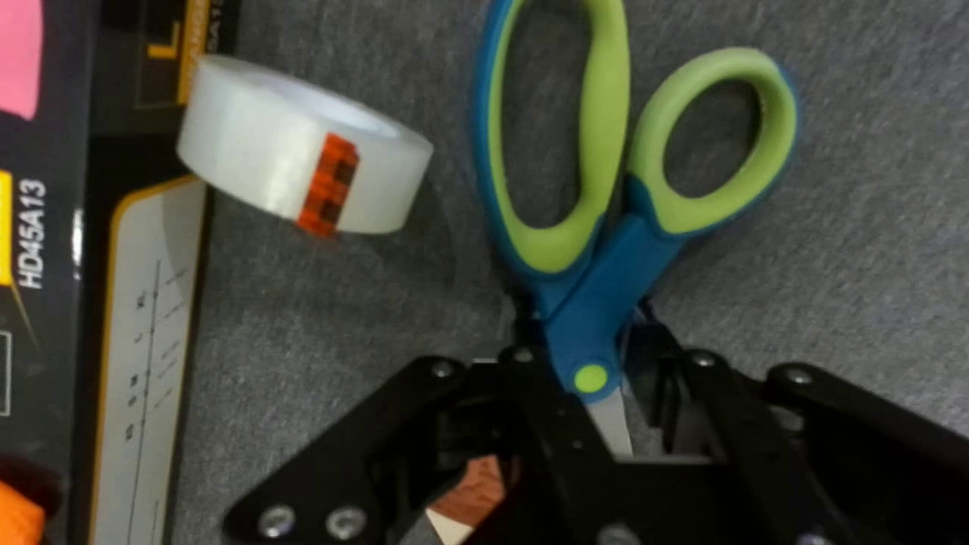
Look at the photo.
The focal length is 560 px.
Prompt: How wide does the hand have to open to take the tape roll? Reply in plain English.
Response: Around 3.0cm across.

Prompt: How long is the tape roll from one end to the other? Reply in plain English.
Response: 5.2cm, roughly.

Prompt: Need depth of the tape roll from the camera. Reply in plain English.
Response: It's 11.2cm away.

